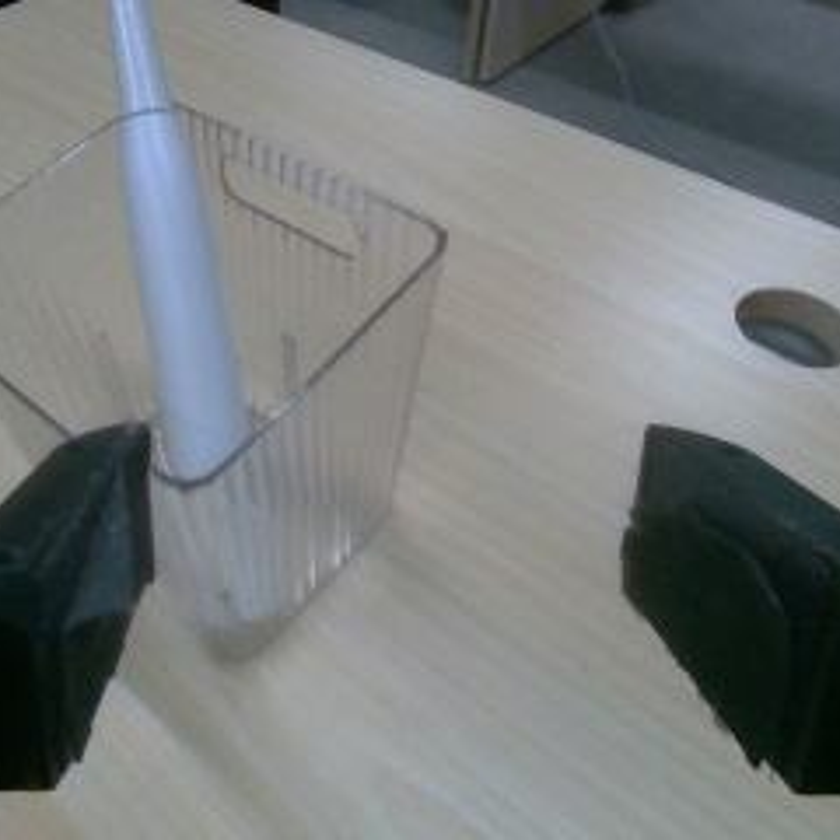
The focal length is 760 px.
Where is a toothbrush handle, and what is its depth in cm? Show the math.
Location: (176, 299)
Edges: (146, 299), (222, 287)
Size in pixels = sqrt((222 - 146)^2 + (299 - 287)^2) = 77 px
Real size: about 2.1 cm
Distance = focal length * real size / size in pixels = 760 * 2.1 / 77 = 20.7 cm
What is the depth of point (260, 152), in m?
0.212
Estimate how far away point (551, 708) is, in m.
0.225
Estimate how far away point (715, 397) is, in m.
0.301
